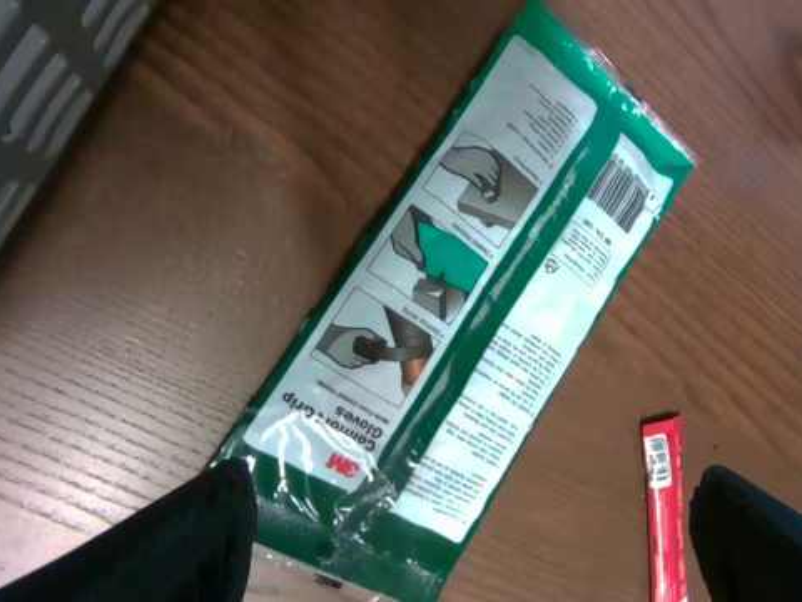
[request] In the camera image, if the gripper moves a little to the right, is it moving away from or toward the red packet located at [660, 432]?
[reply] Toward
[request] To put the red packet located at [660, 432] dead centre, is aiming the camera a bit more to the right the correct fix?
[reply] Yes
